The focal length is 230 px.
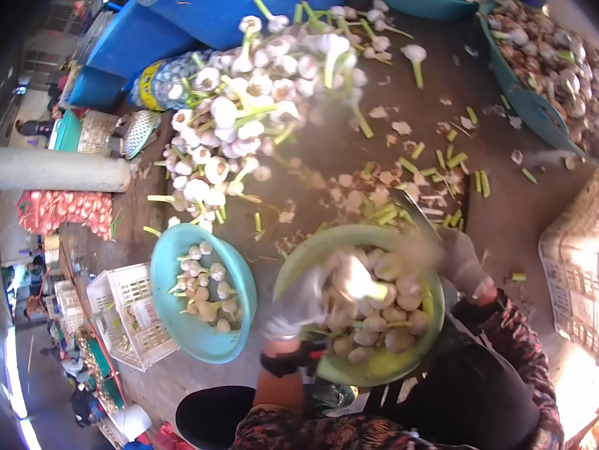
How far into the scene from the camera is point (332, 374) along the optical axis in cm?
45.6

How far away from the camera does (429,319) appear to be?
15.26 inches

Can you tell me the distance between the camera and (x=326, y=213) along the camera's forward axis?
1.848ft

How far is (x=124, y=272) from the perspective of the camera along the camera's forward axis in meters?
0.591

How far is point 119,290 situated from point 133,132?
2.041 feet

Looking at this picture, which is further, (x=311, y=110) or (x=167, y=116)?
(x=167, y=116)

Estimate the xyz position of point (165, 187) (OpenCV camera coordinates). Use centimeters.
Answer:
(-51.6, -15.2, 77.6)

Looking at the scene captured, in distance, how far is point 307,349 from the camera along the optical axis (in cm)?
32.0

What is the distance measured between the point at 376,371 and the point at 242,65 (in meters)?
0.784

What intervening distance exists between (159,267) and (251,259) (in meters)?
0.327

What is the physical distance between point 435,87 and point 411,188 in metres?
0.296

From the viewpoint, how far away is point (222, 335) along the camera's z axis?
65.2 centimetres

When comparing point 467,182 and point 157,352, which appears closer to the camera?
point 467,182

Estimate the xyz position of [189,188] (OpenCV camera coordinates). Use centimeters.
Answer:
(-30.4, -10.4, 58.2)

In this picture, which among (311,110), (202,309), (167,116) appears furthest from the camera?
(167,116)

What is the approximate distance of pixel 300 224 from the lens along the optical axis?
58.9 centimetres

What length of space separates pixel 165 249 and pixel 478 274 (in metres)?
0.786

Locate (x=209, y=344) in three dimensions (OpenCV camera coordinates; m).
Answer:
(-0.286, 0.365, 0.614)

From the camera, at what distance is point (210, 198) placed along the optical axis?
631 millimetres

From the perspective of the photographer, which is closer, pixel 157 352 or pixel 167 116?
pixel 157 352

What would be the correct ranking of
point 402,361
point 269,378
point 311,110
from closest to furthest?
1. point 269,378
2. point 402,361
3. point 311,110

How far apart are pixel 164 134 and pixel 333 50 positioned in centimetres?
70.3

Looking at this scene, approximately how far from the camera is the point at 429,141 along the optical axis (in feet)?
1.517
